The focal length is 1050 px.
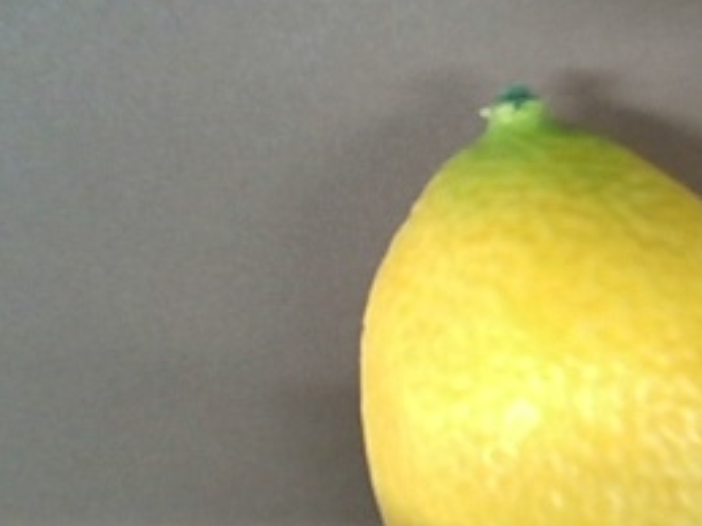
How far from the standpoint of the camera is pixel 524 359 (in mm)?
122

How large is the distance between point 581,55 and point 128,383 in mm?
103

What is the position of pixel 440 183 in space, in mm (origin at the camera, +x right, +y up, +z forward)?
(12, 11, 143)

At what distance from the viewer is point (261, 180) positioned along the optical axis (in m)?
0.18

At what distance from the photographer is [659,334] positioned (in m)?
0.12

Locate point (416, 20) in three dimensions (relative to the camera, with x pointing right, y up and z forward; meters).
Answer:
(0.010, 0.038, 0.165)

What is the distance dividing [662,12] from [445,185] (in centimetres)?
4.5

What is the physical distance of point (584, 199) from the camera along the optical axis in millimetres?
129

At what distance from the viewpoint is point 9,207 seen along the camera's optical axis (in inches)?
7.77

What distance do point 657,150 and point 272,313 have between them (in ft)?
0.24

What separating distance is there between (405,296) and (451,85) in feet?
0.15

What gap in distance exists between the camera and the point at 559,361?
4.74 inches

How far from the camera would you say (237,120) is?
0.588 ft

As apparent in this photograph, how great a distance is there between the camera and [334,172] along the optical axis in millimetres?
178

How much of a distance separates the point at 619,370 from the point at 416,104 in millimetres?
66

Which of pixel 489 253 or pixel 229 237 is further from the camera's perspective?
pixel 229 237

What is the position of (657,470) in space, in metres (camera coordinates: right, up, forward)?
(0.036, -0.024, 0.119)

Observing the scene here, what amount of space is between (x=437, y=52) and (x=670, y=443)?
0.07 meters

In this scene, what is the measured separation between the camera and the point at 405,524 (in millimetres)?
137

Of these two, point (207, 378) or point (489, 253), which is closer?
point (489, 253)
